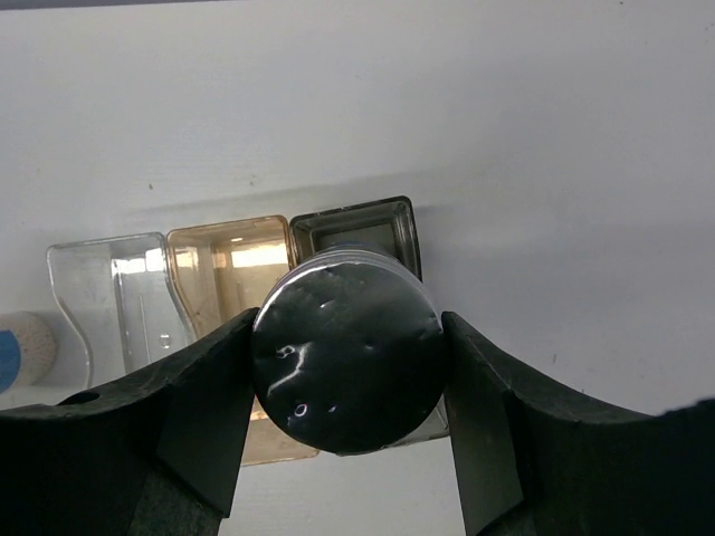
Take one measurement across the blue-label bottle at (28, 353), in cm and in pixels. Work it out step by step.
True span ≈ 5.5 cm
Edge pixels: (28, 313), (28, 384)
Span in pixels = 384 − 313 = 71 px
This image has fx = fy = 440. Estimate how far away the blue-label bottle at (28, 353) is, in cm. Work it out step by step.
Depth = focal length × true span ÷ span in pixels = 440 × 5.5 ÷ 71 = 34.1 cm
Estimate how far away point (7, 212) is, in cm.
34.4
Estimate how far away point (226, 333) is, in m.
0.12
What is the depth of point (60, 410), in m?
0.07
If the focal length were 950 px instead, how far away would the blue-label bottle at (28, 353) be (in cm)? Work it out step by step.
Depth = focal length × true span ÷ span in pixels = 950 × 5.5 ÷ 71 = 73.6 cm
